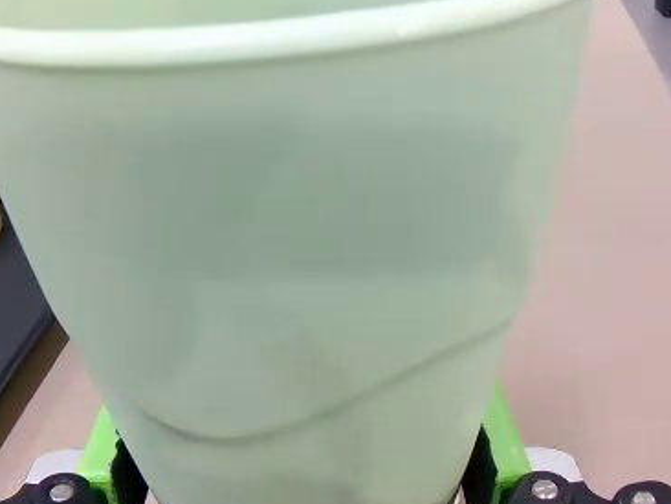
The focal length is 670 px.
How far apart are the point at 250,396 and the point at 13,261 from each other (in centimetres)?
27.4

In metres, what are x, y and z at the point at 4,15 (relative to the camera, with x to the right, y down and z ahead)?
(-0.046, -0.033, 0.081)

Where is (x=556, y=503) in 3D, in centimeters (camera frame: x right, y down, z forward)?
(3.5, 4.0, 9.7)

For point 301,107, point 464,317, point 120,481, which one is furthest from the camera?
point 120,481

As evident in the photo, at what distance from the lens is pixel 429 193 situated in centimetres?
6.2

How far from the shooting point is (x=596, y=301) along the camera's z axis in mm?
250

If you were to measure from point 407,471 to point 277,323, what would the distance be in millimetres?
41

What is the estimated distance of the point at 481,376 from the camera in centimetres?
9.2

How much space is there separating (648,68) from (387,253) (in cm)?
42.2

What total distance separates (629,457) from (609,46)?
345mm

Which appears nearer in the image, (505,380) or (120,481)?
(120,481)

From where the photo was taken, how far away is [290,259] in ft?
0.20

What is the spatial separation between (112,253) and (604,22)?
20.08 inches

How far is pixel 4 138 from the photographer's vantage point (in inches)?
2.35

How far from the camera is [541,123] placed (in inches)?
2.61

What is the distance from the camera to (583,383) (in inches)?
8.67

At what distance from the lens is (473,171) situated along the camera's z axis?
0.06m

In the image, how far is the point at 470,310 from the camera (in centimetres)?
7.7

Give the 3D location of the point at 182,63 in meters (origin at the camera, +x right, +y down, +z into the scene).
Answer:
(-0.012, -0.015, 0.050)

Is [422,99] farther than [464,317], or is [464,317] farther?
[464,317]

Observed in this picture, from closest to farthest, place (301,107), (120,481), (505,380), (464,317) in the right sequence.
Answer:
(301,107)
(464,317)
(120,481)
(505,380)

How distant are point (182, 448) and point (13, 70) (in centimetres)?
5.5

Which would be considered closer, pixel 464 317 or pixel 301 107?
pixel 301 107
